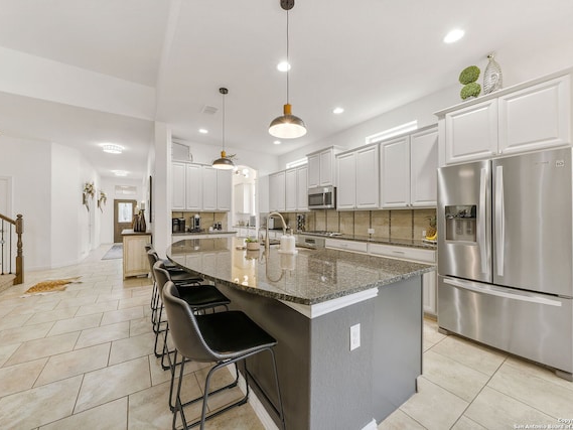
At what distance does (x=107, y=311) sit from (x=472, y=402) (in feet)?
12.5

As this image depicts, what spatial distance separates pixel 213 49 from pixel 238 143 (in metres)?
3.12

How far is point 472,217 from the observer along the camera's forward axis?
7.76 feet

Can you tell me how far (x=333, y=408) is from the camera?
1.17 metres

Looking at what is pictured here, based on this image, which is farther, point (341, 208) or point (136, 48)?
point (341, 208)

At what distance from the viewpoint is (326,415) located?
1.15 meters

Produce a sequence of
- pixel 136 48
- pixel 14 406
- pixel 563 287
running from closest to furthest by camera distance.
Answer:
pixel 14 406 → pixel 563 287 → pixel 136 48

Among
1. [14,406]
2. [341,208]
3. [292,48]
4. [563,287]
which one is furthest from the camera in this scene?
[341,208]

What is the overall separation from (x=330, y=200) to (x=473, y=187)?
7.48ft

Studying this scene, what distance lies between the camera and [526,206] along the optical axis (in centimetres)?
208

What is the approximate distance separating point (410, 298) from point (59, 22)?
434 centimetres

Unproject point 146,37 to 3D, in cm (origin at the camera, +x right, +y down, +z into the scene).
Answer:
(-167, -210, 282)

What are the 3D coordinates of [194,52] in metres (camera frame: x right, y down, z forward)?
(-0.94, -1.64, 2.43)

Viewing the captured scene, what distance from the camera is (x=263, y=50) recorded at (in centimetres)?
244

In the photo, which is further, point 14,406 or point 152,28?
point 152,28

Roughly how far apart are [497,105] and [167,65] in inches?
130

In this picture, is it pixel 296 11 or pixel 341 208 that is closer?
pixel 296 11

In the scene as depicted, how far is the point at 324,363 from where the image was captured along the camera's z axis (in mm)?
1127

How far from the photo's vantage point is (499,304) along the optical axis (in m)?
2.21

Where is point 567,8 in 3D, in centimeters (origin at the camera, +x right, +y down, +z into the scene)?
(227, -167, 206)

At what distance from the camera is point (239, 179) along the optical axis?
8022mm

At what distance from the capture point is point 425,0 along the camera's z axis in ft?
6.37

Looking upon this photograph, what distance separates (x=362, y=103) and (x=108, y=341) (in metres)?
4.30
